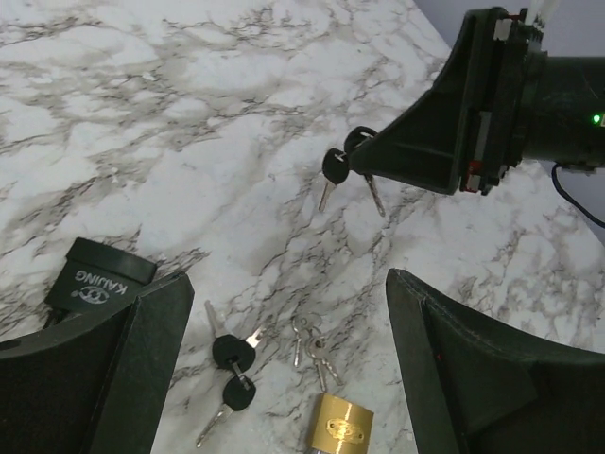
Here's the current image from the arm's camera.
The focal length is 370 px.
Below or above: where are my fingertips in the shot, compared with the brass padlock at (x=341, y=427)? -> In the shot, the fingertips are above the brass padlock at (x=341, y=427).
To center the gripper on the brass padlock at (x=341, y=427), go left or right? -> Should be right.
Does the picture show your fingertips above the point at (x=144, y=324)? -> Yes.
